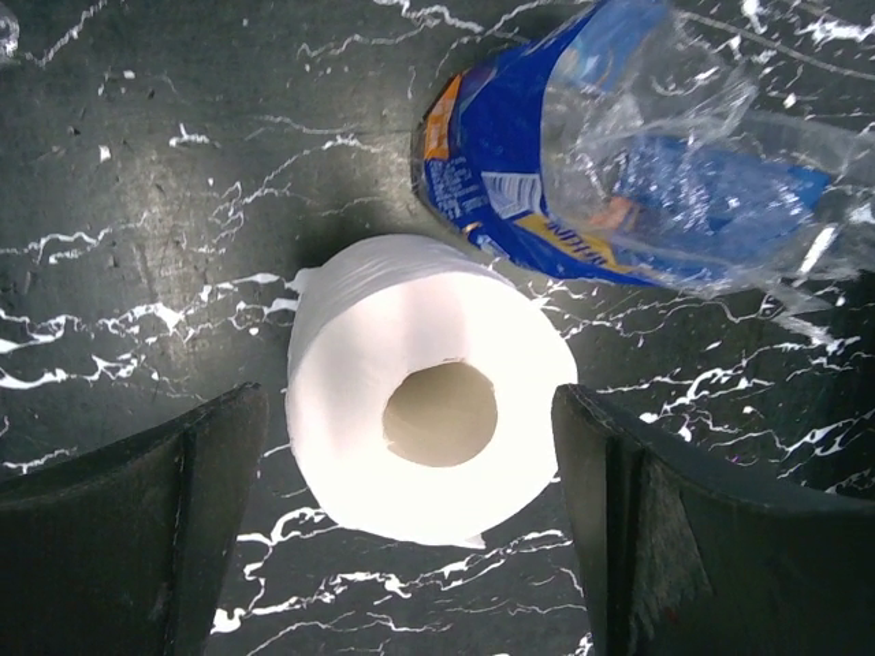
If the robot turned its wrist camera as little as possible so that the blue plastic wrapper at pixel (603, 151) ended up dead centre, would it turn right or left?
right
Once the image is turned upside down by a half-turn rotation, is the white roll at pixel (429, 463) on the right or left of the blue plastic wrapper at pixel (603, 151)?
right
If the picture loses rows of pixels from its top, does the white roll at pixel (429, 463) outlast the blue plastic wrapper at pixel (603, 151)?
yes
